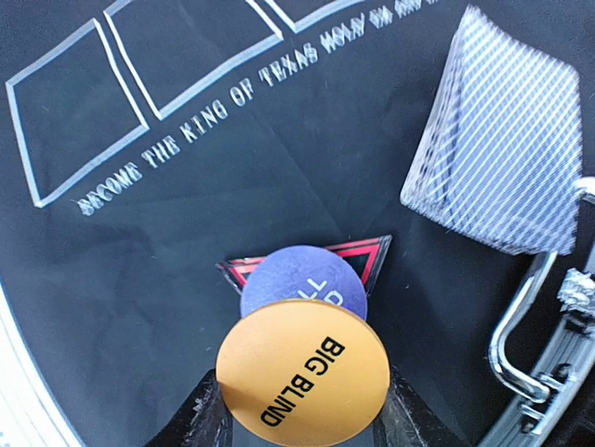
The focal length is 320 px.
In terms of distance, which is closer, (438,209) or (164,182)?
(438,209)

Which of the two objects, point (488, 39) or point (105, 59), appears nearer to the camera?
point (488, 39)

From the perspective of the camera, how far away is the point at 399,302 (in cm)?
12.3

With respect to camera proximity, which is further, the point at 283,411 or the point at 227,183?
the point at 227,183

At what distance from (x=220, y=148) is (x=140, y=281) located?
0.069 m

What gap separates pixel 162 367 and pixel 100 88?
0.468ft

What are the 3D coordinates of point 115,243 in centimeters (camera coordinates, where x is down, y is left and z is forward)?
(1.0, 8.4, 12.8)

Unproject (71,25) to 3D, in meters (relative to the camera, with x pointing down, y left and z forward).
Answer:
(-0.127, 0.148, 0.141)

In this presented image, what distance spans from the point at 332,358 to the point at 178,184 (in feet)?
0.318

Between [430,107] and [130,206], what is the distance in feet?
0.466

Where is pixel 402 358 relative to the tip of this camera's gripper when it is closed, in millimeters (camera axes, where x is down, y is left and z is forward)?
(5, -42, 28)

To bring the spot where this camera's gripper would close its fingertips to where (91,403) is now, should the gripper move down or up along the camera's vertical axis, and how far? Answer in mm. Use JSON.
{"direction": "down", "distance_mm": 38}

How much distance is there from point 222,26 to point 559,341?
0.224 m

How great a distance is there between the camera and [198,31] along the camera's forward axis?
0.135 metres

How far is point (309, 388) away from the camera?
0.077m

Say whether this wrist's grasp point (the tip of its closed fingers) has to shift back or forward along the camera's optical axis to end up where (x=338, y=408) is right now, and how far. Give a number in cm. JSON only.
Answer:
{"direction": "back", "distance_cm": 1.7}

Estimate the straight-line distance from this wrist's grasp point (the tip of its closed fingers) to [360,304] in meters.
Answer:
0.035

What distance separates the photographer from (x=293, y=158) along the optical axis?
0.422 ft

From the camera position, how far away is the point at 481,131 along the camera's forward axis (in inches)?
3.79

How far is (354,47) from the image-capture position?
129mm

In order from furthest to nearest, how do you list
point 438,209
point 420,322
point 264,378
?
point 420,322
point 438,209
point 264,378

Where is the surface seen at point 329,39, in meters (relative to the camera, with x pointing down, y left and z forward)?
(-0.084, -0.014, 0.130)

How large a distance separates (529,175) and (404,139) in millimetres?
54

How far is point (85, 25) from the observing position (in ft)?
0.461

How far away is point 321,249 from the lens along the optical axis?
0.114m

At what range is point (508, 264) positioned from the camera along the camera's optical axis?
0.120 m

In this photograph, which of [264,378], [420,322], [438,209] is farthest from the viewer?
[420,322]
